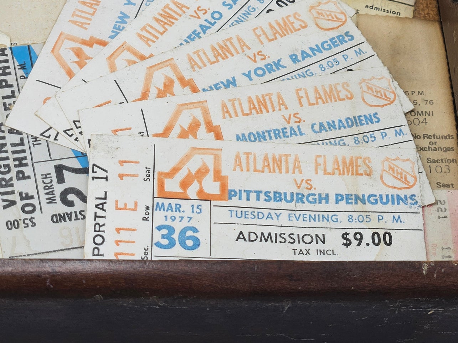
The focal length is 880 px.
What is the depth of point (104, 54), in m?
0.300
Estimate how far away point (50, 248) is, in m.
0.269
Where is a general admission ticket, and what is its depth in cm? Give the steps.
Position in the image: (252, 202)
Edges: (89, 197), (419, 207)
Size in pixels = sqrt((419 - 89)^2 + (207 - 197)^2) = 330 px
Real size ≈ 10.2 cm
Depth = focal length * real size / size in pixels = 880 * 10.2 / 330 = 27.2 cm
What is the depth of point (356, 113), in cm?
29.4
